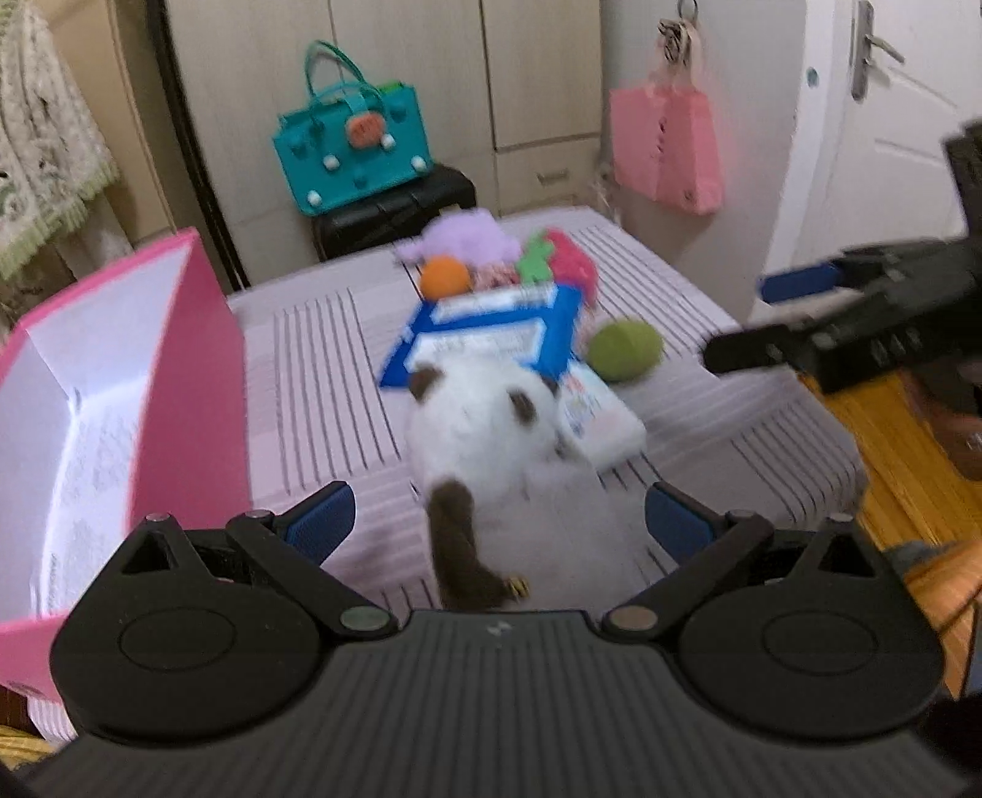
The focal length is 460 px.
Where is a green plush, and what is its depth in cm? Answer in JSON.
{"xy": [626, 350], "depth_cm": 27.4}
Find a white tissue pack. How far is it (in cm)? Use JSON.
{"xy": [601, 417], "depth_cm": 24.3}
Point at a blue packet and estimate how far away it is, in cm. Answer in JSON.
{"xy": [485, 337], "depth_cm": 27.7}
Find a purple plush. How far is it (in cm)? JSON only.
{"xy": [461, 237], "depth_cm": 37.7}
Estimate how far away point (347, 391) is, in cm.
29.8
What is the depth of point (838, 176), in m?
0.674
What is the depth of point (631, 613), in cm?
6.2
